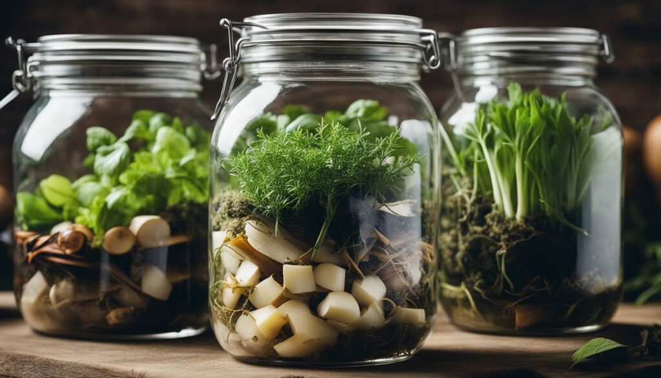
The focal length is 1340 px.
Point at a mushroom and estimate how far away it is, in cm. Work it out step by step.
Pixel: (150, 231)
Endpoints: (131, 223), (168, 238)
Apparent size = sqrt((168 - 131)^2 + (238 - 223)^2) = 40 px
True size ≈ 2.7 cm
Distance from the camera = focal length * true size / apparent size = 1340 * 2.7 / 40 = 90.5 cm
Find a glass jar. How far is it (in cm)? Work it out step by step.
Pixel: (326, 190)
Endpoints: (315, 366), (334, 13)
Apparent size = sqrt((334 - 315)^2 + (366 - 13)^2) = 354 px
True size ≈ 21.3 cm
Distance from the camera = focal length * true size / apparent size = 1340 * 21.3 / 354 = 80.6 cm
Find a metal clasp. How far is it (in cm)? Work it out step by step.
Pixel: (230, 61)
Endpoints: (215, 119), (239, 22)
Apparent size = sqrt((239 - 215)^2 + (119 - 22)^2) = 100 px
True size ≈ 6.3 cm
Distance from the camera = focal length * true size / apparent size = 1340 * 6.3 / 100 = 84.4 cm
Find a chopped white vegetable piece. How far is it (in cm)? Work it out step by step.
Pixel: (307, 322)
Endpoints: (281, 304), (335, 342)
Apparent size = sqrt((335 - 281)^2 + (342 - 304)^2) = 66 px
True size ≈ 3.8 cm
Distance from the camera = focal length * true size / apparent size = 1340 * 3.8 / 66 = 77.2 cm
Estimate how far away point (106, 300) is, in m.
0.886
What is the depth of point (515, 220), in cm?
89.2
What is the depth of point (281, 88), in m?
0.847
